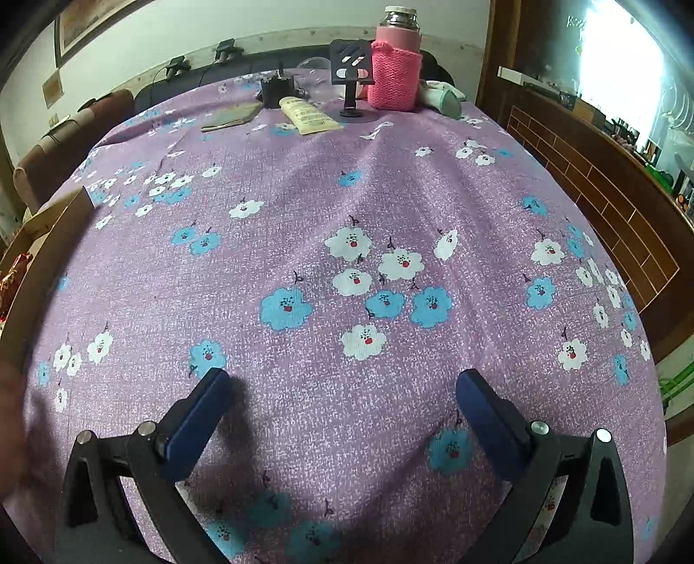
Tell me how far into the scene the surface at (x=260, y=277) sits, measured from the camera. 14.6 cm.
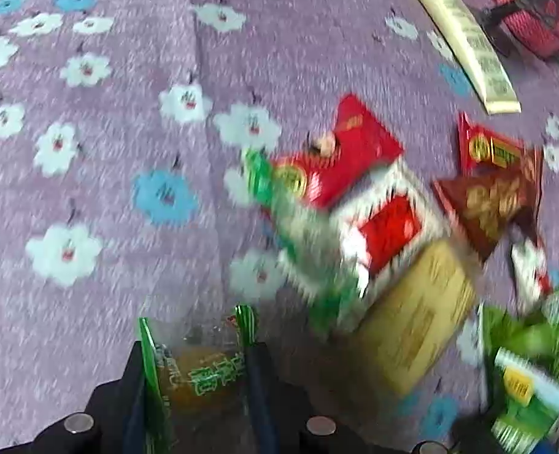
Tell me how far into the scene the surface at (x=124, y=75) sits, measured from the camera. 13.7 cm.
